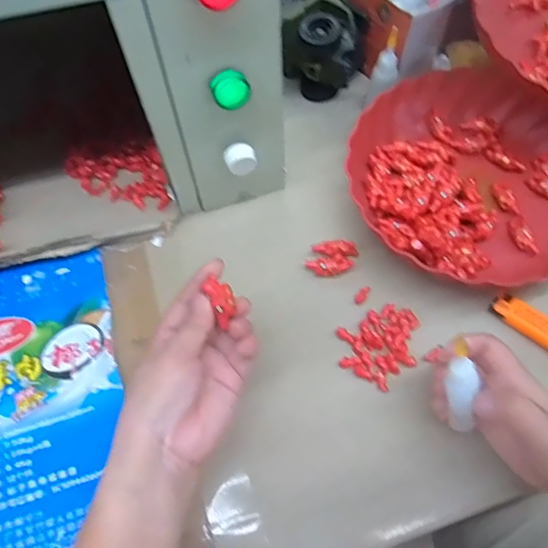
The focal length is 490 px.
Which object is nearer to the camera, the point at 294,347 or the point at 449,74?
the point at 294,347

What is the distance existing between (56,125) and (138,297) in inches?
7.99

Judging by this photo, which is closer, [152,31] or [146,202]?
[152,31]

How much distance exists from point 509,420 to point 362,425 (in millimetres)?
132

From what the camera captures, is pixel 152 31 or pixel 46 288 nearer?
pixel 152 31

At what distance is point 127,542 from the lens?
0.273m

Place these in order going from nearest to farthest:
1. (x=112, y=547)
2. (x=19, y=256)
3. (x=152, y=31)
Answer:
(x=112, y=547)
(x=152, y=31)
(x=19, y=256)

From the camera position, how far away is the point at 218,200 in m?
0.488

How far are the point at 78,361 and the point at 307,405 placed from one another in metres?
0.197

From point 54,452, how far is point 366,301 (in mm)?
282

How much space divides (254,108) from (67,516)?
34.6cm

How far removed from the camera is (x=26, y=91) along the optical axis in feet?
1.791

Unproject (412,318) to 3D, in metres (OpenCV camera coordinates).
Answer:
(0.120, 0.039, 0.416)

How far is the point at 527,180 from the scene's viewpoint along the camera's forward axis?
18.90 inches

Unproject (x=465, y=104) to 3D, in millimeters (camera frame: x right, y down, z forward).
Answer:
(206, -181, 524)

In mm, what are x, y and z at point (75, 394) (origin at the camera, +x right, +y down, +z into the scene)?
(-161, 99, 399)

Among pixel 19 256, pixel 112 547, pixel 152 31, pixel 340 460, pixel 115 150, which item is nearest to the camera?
pixel 112 547

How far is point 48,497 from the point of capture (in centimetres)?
36.2

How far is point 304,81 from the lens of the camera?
1.818 ft

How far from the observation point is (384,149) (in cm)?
50.0

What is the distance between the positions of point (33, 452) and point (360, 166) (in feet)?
1.244

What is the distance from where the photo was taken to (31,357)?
16.43 inches

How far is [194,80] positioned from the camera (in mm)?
365
